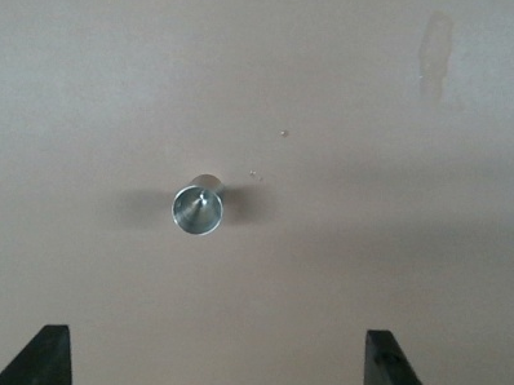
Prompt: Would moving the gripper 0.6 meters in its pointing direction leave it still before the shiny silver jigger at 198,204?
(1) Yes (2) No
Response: (2) No

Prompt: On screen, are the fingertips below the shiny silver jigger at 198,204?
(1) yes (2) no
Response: (1) yes

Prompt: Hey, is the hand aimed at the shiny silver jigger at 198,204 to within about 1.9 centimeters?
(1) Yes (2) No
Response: (2) No

